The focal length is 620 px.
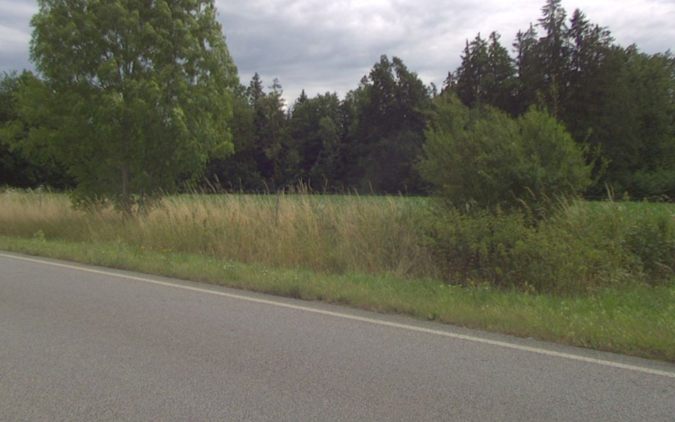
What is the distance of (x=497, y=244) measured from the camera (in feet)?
29.5

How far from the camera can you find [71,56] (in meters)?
17.4

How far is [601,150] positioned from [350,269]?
4.41m

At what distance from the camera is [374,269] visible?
996cm

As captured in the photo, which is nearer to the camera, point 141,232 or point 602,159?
point 602,159

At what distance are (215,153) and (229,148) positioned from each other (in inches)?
19.7

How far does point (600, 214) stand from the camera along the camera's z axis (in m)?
10.0

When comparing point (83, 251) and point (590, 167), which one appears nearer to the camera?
point (590, 167)

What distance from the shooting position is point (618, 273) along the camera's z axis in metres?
8.73

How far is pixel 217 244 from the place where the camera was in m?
12.6

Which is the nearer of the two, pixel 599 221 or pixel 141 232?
pixel 599 221

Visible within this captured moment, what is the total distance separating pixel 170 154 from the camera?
58.4 feet

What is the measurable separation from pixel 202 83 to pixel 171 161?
4.40 meters

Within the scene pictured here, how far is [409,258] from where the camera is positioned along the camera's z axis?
1058 cm

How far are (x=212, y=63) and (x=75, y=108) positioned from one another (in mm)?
6152

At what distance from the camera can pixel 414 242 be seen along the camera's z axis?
37.3 feet

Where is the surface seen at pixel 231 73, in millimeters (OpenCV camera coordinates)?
(-3369, -4206, 19086)

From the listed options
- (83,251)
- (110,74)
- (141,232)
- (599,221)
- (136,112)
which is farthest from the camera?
(136,112)

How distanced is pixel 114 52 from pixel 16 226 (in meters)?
6.13

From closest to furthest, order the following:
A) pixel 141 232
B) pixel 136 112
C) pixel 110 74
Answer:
pixel 141 232
pixel 110 74
pixel 136 112

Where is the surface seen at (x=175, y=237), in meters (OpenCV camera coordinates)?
(-3.57, 0.56, 13.40)

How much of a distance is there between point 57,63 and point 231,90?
533cm

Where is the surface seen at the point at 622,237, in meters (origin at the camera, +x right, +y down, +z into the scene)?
(4.47, 0.39, 10.12)
